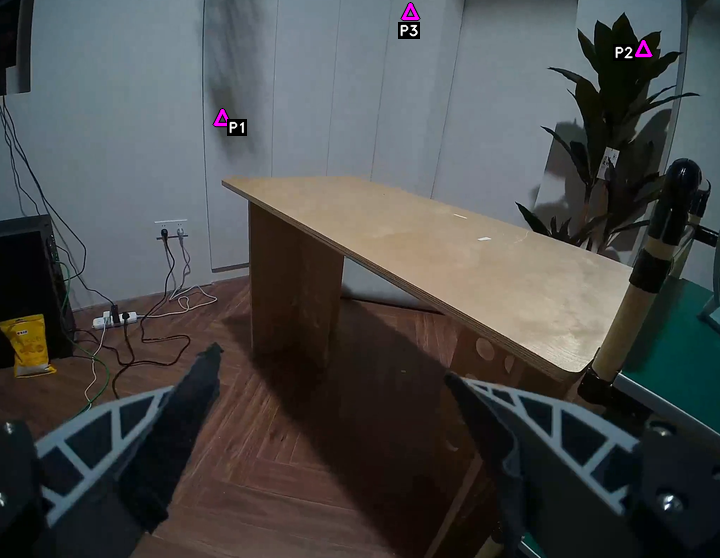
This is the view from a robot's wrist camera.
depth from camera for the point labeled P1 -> approx. 5.8 ft
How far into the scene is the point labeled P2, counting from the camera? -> approx. 3.2 ft
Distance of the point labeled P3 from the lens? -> approx. 6.6 ft
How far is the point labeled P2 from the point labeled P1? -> approx. 6.3 ft
